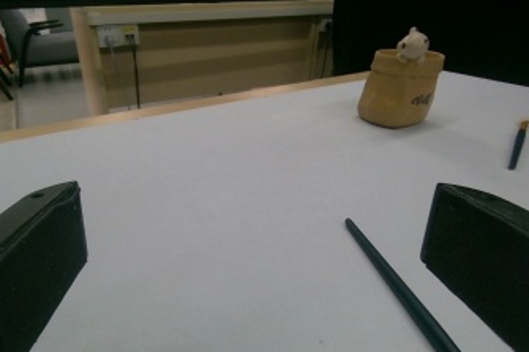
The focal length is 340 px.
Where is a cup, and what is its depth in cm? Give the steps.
Position in the image: (400, 86)
Endpoints: (368, 76), (433, 96)
Span in the image = sqrt((433 - 368)^2 + (96 - 76)^2) = 68 px
Physical span: about 7.6 cm
Distance from the camera = focal length * physical span / span in the image = 340 * 7.6 / 68 = 38.0 cm
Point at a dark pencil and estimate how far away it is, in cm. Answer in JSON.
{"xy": [433, 330], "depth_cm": 15.9}
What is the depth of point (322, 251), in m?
0.216
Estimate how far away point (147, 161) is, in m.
0.327
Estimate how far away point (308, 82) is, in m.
0.656
